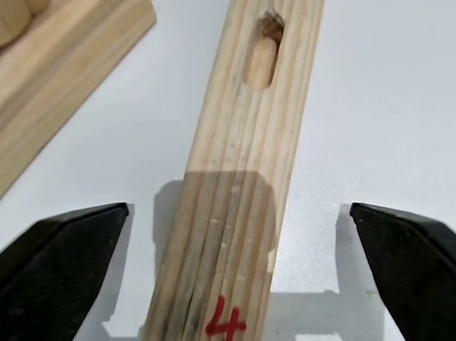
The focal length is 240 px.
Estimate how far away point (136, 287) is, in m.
0.101
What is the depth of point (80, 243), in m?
0.072
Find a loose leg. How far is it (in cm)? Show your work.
Position in the image: (255, 109)
Endpoints: (185, 171), (287, 191)
Size in pixels = sqrt((287 - 185)**2 + (191 - 171)**2) = 104 px
Physical size ~ 4.0 cm
Distance = focal length * physical size / size in pixels = 240 * 4.0 / 104 = 9.2 cm
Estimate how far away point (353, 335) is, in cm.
9.8
